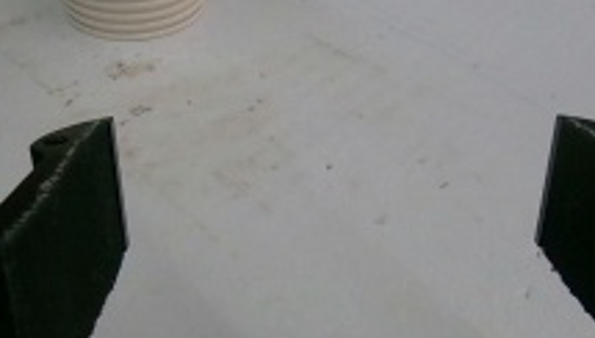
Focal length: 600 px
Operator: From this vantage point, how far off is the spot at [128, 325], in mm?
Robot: around 180mm
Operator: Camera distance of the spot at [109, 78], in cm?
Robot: around 27cm
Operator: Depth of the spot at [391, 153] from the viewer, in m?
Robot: around 0.24m
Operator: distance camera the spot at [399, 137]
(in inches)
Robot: around 10in
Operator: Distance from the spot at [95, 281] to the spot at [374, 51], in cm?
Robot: around 23cm
